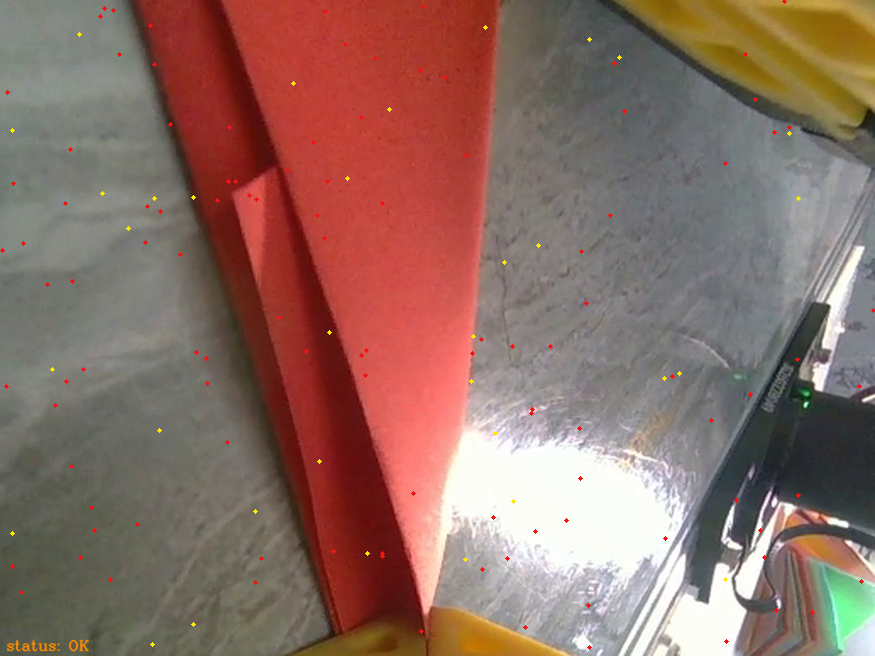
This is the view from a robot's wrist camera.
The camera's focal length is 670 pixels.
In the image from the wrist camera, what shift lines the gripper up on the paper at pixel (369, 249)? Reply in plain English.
It needs 0.6 centimeters left and 5.7 centimeters up.
